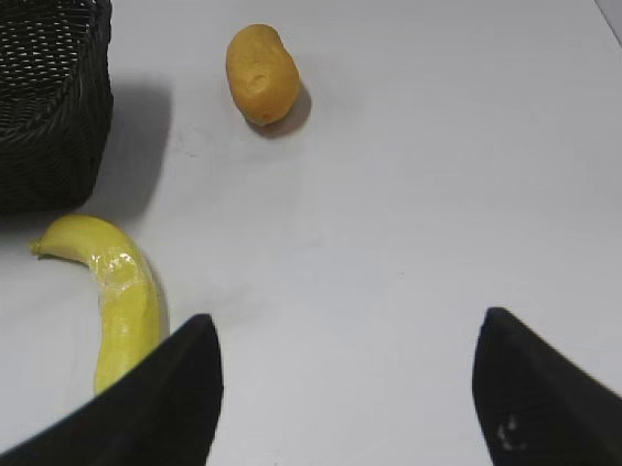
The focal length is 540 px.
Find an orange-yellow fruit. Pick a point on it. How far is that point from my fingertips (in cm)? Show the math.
Where the fingertips would meet: pixel (350, 357), depth ≈ 12.1 cm
Orange-yellow fruit: pixel (263, 73), depth ≈ 44.0 cm
Ahead = object depth - fingertip depth = 44.0 - 12.1 = 31.9 cm
Right of the fingertips ≈ -7.4 cm
Down from the fingertips ≈ -16.4 cm
Straight-line distance = √(ahead² + right² + down²) = √(31.9² + (-7.4)² + (-16.4)²) = 36.6 cm
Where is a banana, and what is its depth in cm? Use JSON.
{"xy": [116, 309], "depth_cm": 34.1}
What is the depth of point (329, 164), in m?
0.441
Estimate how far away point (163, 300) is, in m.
0.377
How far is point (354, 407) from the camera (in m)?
0.321
